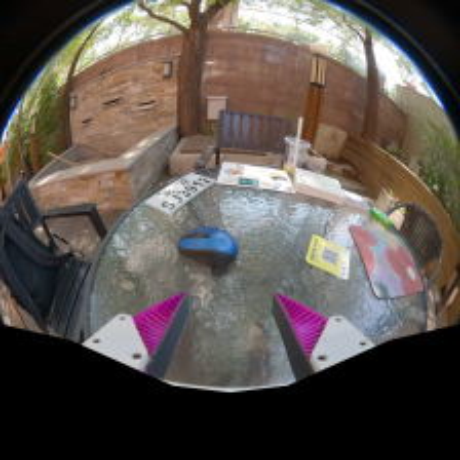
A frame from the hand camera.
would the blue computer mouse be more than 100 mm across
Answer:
No.
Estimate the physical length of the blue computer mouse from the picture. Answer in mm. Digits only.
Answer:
83
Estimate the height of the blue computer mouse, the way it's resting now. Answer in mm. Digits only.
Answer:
35
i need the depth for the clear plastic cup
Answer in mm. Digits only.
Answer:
479
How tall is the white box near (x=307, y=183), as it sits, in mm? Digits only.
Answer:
34
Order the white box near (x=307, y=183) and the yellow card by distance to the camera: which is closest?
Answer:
yellow card
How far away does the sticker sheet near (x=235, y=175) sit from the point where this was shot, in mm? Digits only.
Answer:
491
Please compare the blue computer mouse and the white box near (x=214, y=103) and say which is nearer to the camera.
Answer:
blue computer mouse
